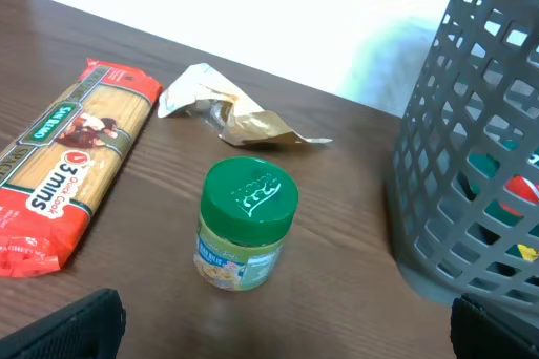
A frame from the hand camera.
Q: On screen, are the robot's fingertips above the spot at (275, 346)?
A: Yes
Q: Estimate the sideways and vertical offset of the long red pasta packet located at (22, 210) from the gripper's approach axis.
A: Left: 7.2 inches / down: 1.7 inches
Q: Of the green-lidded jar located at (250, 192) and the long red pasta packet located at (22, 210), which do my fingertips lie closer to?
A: The green-lidded jar
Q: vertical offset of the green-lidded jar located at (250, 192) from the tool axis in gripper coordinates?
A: Down: 1.2 inches
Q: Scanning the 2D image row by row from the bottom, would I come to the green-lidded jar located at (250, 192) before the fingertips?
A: No
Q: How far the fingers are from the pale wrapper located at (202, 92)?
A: 14.2 inches
